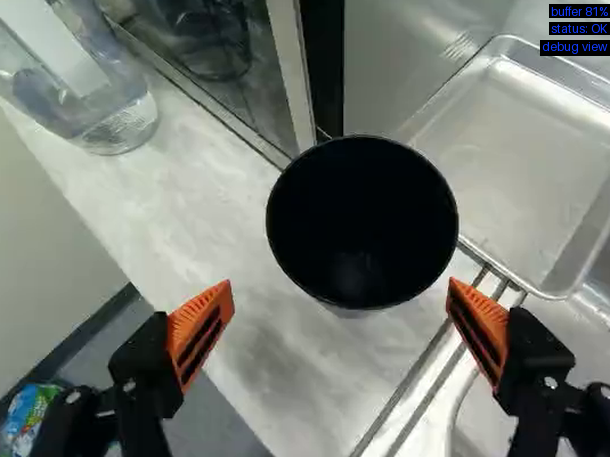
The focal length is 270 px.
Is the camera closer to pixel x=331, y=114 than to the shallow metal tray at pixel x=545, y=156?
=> yes
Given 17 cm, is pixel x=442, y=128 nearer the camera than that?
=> no
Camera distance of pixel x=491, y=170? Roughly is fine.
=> 29 cm
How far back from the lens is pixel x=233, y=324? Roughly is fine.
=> 27 cm
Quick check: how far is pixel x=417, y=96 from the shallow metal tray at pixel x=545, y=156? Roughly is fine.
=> 18 cm
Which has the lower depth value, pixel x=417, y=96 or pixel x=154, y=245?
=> pixel x=417, y=96
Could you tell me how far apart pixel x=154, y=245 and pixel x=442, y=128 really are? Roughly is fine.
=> 37 cm
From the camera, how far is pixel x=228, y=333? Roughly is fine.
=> 27 cm
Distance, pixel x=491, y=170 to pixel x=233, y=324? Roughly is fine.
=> 33 cm
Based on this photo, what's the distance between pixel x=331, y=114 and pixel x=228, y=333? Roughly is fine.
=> 22 cm
